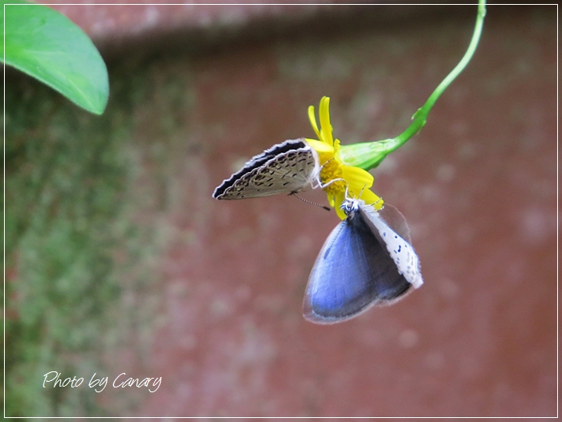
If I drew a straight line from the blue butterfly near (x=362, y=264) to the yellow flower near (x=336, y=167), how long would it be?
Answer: 1.3 centimetres
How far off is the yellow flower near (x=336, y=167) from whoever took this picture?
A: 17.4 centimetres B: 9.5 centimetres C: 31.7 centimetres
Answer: B
